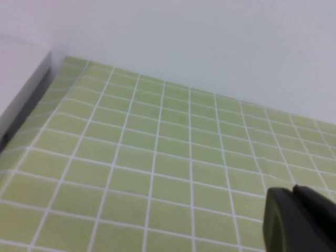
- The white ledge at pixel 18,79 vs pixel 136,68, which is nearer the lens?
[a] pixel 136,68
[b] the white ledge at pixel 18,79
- [b]
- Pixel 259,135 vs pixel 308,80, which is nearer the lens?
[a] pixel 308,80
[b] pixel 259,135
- [b]
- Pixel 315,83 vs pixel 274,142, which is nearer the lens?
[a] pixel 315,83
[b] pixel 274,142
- [b]
